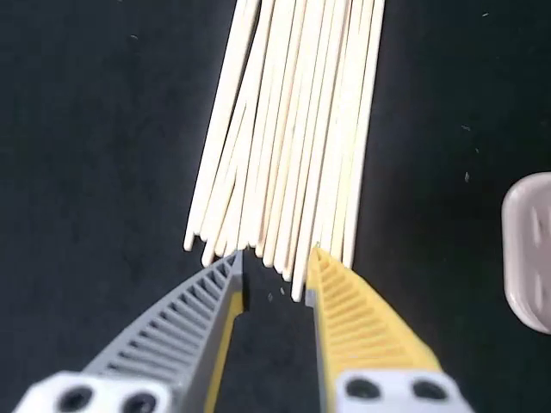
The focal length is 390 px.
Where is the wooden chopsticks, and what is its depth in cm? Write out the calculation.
Pixel: (293, 129)
Endpoints: (208, 134), (364, 153)
Span in the image = sqrt((364 - 208)**2 + (153 - 134)**2) = 157 px
True span ~ 8.9 cm
Distance = focal length * true span / span in the image = 390 * 8.9 / 157 = 22.1 cm
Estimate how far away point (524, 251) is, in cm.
18.4
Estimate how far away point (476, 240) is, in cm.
19.5
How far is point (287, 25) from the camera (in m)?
0.22
